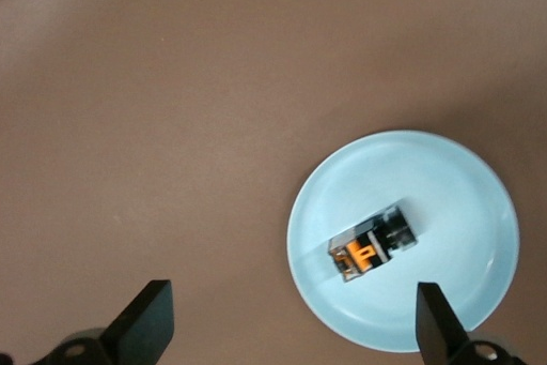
For a two-finger grasp, how wide is the switch?
(A) 37 millimeters
(B) 20 millimeters
(C) 135 millimeters
(D) 71 millimeters
A
How long is the switch in actual size?
(A) 34 millimeters
(B) 130 millimeters
(C) 254 millimeters
(D) 66 millimeters
D
From the camera, how far is the switch?
(A) 79 millimeters
(B) 159 millimeters
(C) 319 millimeters
(D) 640 millimeters
C
Give me the range from the camera to the plate.
(A) 339 millimeters
(B) 574 millimeters
(C) 201 millimeters
A
